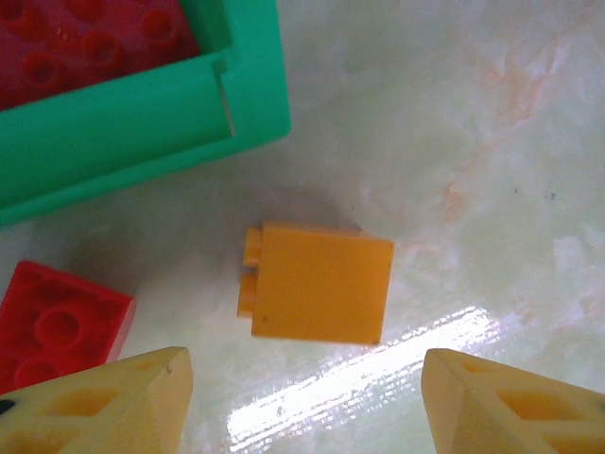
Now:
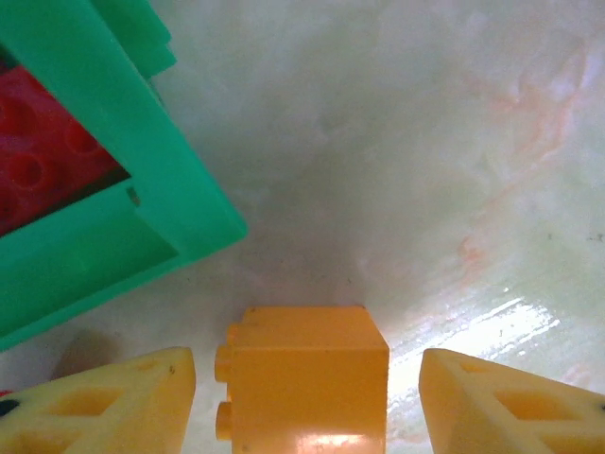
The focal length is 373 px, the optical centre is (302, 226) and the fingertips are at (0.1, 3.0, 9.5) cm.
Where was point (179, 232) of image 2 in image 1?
[246, 108]
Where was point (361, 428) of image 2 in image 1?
[365, 311]
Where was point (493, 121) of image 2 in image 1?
[483, 88]
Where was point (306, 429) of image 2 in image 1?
[320, 307]
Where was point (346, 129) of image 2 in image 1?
[364, 75]
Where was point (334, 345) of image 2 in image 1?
[350, 236]
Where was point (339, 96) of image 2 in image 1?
[362, 46]
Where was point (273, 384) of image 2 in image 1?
[296, 264]
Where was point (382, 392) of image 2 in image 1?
[385, 282]
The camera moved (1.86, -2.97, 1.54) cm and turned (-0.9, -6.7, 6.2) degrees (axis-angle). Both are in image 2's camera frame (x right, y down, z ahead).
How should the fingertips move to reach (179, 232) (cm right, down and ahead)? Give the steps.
Same point in image 1: (246, 108)
Lens distortion: small
With the camera's turn undone = (246, 108) rotated by (0.9, 6.7, -6.2) degrees = (277, 107)
Parallax in y = 107 - 232 = -125 px
Pixels from centre = 107 - 226 = -119 px
Depth = (focal length · move down - pixels from centre · move ahead) / parallax = (373 · (-2.97) - (-119) · 1.54) / (-125) = (-1107.81 - (-183.26)) / (-125) = -924.55 / (-125) = 7.4 cm
Right of the camera = (x - centre x) · depth / focal length = (179 - 302) · 7.4 / 373 = -2.4 cm
Down from the camera = (y - centre y) · depth / focal length = (232 - 226) · 7.4 / 373 = 0.1 cm
From the fingertips = (right, down, depth) - fingertips = (-2.4, 0.1, 7.4) - (0.1, 3.0, 9.5) = (-2.5, -2.9, -2.1) cm
Between the fingers? no
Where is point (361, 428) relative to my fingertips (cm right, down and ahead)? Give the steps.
Same point in image 1: (365, 311)
Lens distortion: small
With the camera's turn undone = (365, 311) rotated by (0.9, 6.7, -6.2) degrees = (419, 297)
Parallax in y = 297 - 428 = -131 px
Pixels from centre = 297 - 226 = 71 px
Depth = (focal length · move down - pixels from centre · move ahead) / parallax = (373 · (-2.97) - 71 · 1.54) / (-131) = (-1107.81 - 109.34) / (-131) = -1217.15 / (-131) = 9.3 cm
Right of the camera = (x - centre x) · depth / focal length = (361 - 302) · 9.3 / 373 = 1.5 cm
Down from the camera = (y - centre y) · depth / focal length = (428 - 226) · 9.3 / 373 = 5.0 cm
From the fingertips = (right, down, depth) - fingertips = (1.5, 5.0, 9.3) - (0.1, 3.0, 9.5) = (1.4, 2.0, -0.2) cm
Between the fingers? maybe
